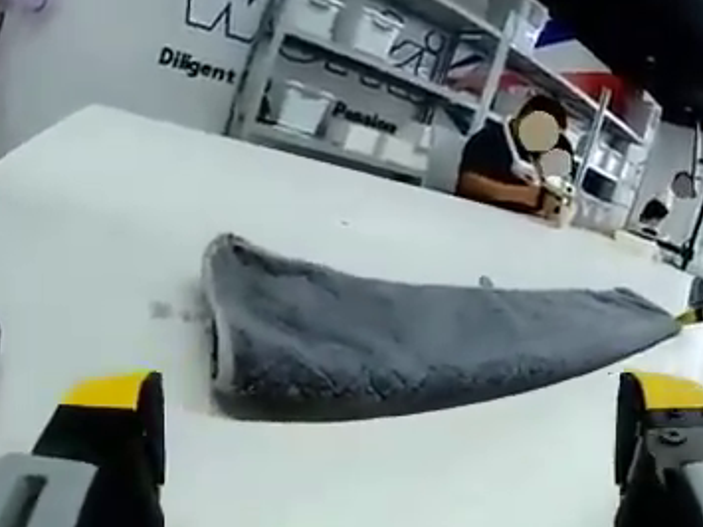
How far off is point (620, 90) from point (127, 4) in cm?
552.5

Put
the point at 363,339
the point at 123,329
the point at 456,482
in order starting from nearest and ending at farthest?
the point at 456,482 < the point at 123,329 < the point at 363,339

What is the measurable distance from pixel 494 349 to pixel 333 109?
2812 millimetres

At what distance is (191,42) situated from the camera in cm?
223.2

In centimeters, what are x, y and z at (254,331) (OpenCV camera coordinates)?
(-5.4, 3.9, 22.8)

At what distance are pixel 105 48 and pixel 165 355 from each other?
2.588m

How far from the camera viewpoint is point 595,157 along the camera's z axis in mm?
3697

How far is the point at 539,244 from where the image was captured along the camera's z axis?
3.160ft

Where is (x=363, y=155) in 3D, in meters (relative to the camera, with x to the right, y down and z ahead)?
(0.067, -0.648, 2.457)

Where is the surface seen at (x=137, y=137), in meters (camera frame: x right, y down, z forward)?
(-0.412, -0.216, 0.691)

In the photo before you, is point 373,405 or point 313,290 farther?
point 313,290

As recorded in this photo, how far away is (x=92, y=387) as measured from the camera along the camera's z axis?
3.82 inches

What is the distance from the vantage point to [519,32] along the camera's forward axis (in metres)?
2.577

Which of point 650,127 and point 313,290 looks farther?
point 650,127

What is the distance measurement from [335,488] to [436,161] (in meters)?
1.851

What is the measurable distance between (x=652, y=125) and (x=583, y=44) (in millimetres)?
1608

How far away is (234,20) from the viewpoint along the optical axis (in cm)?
227.9

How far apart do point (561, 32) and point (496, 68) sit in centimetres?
196.4

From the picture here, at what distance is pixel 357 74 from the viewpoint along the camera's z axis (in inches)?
110.31

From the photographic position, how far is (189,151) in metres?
0.732

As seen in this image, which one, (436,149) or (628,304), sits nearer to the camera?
(628,304)

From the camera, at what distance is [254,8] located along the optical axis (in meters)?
2.289

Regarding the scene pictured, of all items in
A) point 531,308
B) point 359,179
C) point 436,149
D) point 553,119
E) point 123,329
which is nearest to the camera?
point 123,329
